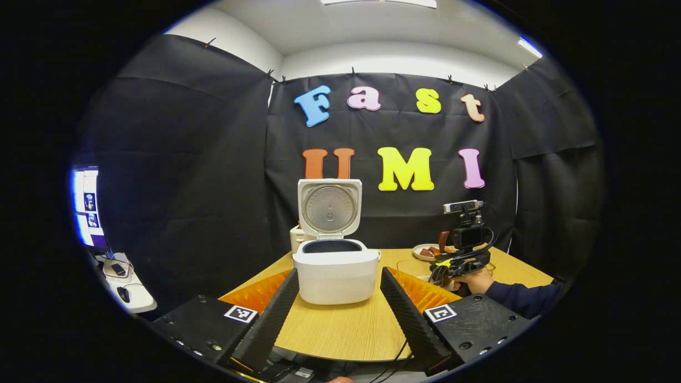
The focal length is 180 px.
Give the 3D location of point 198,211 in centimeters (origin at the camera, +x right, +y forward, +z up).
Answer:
(-70.7, 67.1, -10.8)

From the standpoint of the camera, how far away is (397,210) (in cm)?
102.6

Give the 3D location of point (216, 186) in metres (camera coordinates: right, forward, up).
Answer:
(-0.654, 0.771, 0.034)

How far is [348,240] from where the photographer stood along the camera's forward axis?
64.1cm

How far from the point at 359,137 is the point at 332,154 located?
0.212 meters

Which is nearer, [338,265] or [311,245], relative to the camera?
[338,265]

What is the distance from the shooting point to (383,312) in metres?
0.359

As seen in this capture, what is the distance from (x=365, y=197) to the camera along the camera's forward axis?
105.3 centimetres

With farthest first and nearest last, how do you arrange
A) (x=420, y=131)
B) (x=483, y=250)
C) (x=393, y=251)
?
(x=420, y=131) > (x=393, y=251) > (x=483, y=250)

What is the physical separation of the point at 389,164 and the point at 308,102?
0.742 m

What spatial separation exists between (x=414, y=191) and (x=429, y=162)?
24.5 cm

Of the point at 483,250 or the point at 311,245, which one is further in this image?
the point at 311,245

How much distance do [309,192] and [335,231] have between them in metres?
0.197

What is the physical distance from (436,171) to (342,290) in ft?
3.164

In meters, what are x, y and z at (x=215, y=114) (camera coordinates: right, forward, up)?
(-0.692, 0.702, 0.483)

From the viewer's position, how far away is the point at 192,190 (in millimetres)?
642

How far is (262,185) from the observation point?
106.2cm

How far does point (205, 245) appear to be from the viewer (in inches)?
26.80

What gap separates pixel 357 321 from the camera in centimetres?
33.0

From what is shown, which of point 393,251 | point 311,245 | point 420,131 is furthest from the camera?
point 420,131

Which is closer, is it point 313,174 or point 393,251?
point 393,251

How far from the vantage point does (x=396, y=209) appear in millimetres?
1027

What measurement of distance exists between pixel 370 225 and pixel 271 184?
2.267 ft
